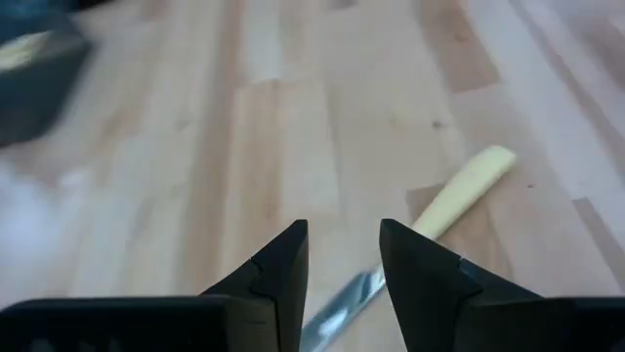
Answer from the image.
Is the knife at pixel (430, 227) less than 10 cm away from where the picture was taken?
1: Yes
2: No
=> 2
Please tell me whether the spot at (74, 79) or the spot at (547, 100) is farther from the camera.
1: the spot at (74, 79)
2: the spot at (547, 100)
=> 1
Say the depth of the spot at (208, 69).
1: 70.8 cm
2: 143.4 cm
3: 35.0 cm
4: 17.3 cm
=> 3
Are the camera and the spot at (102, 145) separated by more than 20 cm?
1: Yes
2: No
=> 1
